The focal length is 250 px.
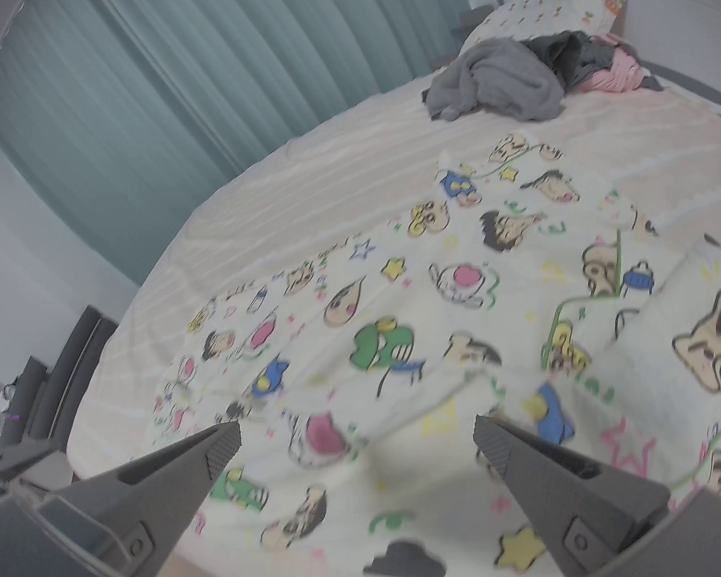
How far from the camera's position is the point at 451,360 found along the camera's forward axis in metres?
0.150

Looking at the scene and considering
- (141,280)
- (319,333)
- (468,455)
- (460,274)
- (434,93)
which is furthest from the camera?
(141,280)

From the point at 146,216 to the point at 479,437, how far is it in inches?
87.06

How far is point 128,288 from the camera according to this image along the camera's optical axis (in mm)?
1755

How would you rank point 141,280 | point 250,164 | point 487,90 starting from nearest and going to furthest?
point 487,90 < point 250,164 < point 141,280

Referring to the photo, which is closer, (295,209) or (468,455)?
(468,455)

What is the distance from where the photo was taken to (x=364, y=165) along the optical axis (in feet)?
1.395

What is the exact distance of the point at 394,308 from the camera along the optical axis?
19.8 centimetres

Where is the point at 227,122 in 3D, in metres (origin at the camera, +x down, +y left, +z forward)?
(-0.978, 0.764, 1.187)

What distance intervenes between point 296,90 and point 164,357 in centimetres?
145.0

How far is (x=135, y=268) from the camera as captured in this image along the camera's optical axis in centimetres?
172.1

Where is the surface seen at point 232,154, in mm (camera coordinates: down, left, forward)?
(-831, 777, 1321)

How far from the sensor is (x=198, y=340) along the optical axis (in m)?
0.308

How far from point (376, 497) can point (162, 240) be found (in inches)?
87.64

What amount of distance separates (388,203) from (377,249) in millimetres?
87

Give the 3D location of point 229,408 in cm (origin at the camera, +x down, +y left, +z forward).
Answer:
(10.5, 11.5, 18.7)

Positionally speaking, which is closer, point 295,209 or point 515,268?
point 515,268

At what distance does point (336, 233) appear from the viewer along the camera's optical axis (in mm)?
311

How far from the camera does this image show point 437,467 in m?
0.106

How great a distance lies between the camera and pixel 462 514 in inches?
3.31

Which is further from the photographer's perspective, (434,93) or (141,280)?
(141,280)

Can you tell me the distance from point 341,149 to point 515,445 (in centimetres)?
62.9

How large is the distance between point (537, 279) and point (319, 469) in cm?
19.0
